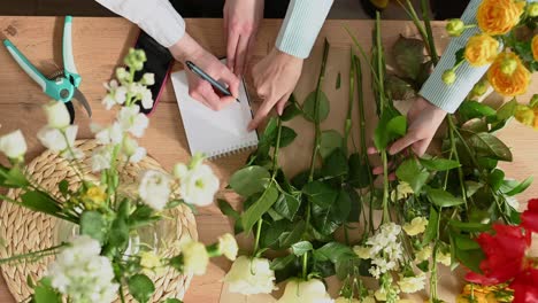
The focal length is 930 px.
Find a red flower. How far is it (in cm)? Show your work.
Location: (501, 255)
Opposite edges: (482, 284), (519, 226)
Span in the image = √((519 - 482)² + (284 - 226)²) = 69 px
Physical span ≈ 10.4 cm
Depth = focal length × physical span / span in the image = 930 × 10.4 / 69 = 140.2 cm
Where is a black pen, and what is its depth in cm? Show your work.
Location: (208, 79)
Opposite edges: (185, 62), (239, 101)
Span in the image = √((239 - 185)² + (101 - 62)²) = 67 px
Physical span ≈ 12.6 cm
Depth = focal length × physical span / span in the image = 930 × 12.6 / 67 = 174.9 cm
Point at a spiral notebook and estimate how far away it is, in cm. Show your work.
Location: (214, 123)
Opposite edges: (171, 80), (252, 147)
Span in the image = √((252 - 171)² + (147 - 80)²) = 105 px
Physical span ≈ 20.2 cm
Depth = focal length × physical span / span in the image = 930 × 20.2 / 105 = 178.9 cm
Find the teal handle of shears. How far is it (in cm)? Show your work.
Location: (69, 53)
Opposite edges: (66, 16), (75, 86)
Span in the image = √((75 - 66)² + (86 - 16)²) = 71 px
Physical span ≈ 13.6 cm
Depth = focal length × physical span / span in the image = 930 × 13.6 / 71 = 178.1 cm
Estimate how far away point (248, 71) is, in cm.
182.3
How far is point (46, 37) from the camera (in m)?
1.810
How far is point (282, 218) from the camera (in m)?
1.745
